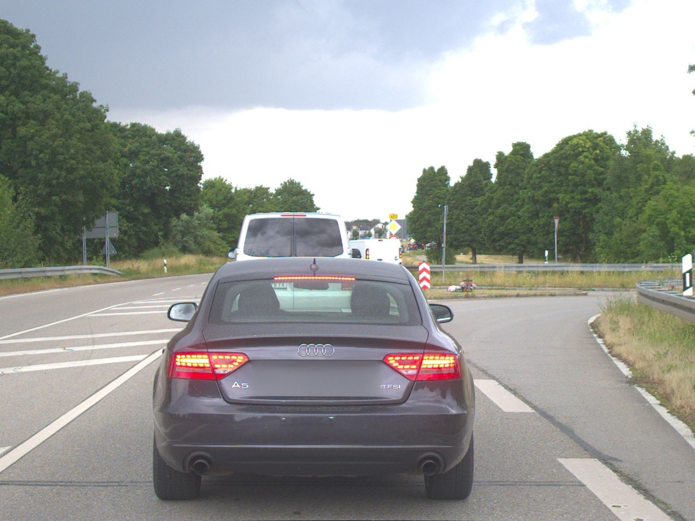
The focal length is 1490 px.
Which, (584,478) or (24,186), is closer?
(584,478)

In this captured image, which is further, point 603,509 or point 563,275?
point 563,275

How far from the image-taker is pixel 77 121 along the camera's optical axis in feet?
221

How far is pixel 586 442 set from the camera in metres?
11.3

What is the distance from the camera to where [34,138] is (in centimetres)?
6609

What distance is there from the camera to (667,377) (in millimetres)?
15679

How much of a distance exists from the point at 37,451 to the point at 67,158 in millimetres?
56344

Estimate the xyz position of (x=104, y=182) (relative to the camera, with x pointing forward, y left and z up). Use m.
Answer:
(69.34, 11.30, 3.60)

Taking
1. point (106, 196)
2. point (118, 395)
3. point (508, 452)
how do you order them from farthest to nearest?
point (106, 196) → point (118, 395) → point (508, 452)

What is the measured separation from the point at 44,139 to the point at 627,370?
51824mm

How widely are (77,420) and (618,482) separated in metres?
5.06

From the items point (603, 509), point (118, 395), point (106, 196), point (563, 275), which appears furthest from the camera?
point (106, 196)

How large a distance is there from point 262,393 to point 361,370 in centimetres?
52

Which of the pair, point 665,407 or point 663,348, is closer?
point 665,407

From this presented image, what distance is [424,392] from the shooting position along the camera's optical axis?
7.64 meters

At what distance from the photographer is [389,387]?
7.67 metres

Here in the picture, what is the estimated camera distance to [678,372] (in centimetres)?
1609

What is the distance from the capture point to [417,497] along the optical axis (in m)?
8.11

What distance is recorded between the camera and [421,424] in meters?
7.61

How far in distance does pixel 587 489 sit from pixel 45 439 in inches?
171

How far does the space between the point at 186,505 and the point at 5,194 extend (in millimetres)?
47417

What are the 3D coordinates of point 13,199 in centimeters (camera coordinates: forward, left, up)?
(5444, 1222, 222)

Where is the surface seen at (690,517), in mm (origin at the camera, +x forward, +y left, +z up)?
(8307, -1913, -1425)
